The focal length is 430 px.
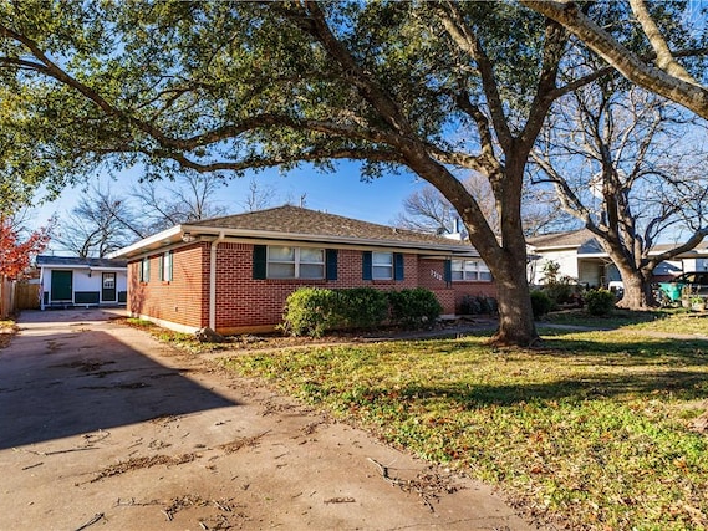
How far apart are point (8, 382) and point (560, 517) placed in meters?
7.88

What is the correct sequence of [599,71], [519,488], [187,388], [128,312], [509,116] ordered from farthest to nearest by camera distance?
[128,312] → [509,116] → [599,71] → [187,388] → [519,488]

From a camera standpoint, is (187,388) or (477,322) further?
(477,322)

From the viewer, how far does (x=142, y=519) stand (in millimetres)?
2932

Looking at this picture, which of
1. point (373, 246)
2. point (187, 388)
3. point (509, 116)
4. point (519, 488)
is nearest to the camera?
point (519, 488)

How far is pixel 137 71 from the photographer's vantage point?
7933 mm

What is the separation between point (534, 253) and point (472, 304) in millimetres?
15896

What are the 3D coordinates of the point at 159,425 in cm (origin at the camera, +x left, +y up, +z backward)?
(212, -176, -484)

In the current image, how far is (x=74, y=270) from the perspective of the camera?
2684 cm

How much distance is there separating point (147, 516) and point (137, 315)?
1762 cm

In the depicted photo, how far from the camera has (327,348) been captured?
376 inches

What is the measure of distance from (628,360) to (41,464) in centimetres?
896

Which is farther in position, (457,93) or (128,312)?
(128,312)

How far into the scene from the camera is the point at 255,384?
260 inches

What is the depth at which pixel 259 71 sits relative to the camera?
8282mm

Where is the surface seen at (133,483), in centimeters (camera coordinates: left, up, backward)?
(172, -171, -347)

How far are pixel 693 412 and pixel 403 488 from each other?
365cm

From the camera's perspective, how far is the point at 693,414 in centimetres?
461

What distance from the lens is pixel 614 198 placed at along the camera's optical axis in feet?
58.8

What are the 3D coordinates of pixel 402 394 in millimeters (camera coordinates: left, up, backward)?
(-645, -1711, -5718)

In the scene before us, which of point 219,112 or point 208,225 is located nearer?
point 219,112

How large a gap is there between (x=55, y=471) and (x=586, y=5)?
438 inches

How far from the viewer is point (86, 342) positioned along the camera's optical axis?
11175mm
